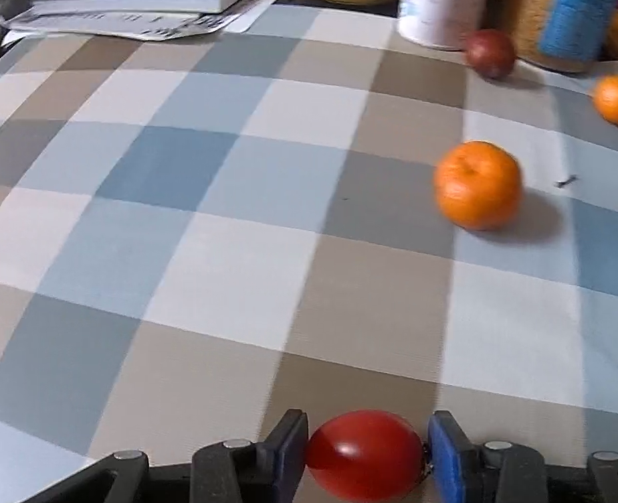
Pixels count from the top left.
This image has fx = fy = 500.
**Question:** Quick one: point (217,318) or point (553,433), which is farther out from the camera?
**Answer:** point (217,318)

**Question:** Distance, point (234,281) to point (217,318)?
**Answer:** 19 mm

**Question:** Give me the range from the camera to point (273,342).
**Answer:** 198 mm

